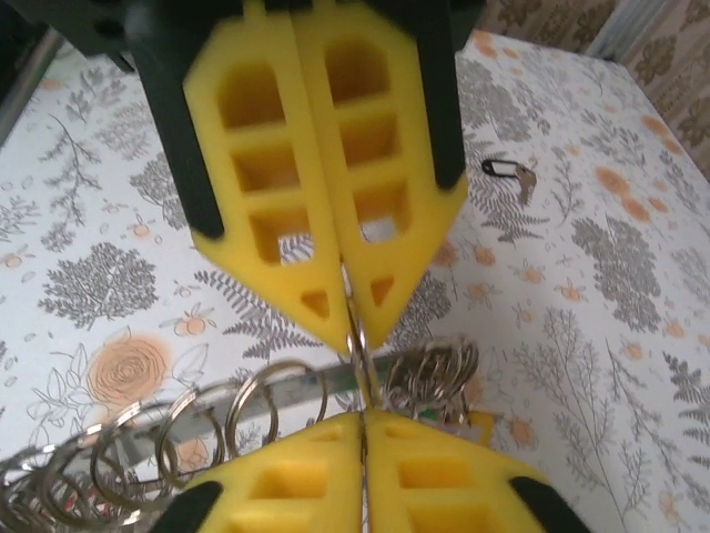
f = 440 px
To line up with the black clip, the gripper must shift right.
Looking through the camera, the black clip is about 0.424 metres away.
